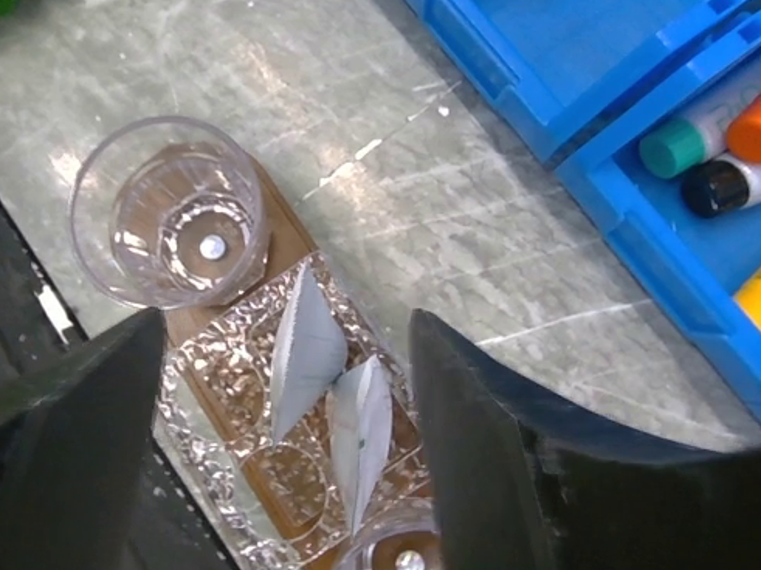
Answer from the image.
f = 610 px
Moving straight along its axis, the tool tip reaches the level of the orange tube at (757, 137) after 15.7 cm.
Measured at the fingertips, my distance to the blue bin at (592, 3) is 33.3 cm.
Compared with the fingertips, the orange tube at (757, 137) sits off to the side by 23.0 cm to the right.
